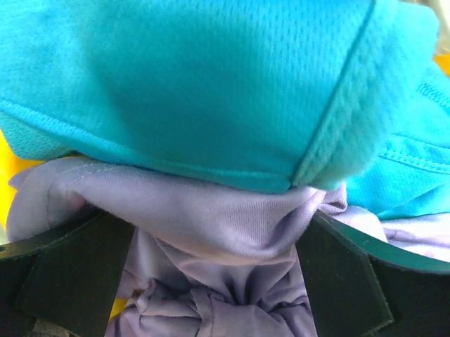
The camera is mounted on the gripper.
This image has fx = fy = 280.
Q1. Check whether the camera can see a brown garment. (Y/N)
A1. N

Q2. Point to the purple garment.
A2. (211, 231)

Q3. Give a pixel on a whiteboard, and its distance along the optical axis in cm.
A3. no whiteboard in this image

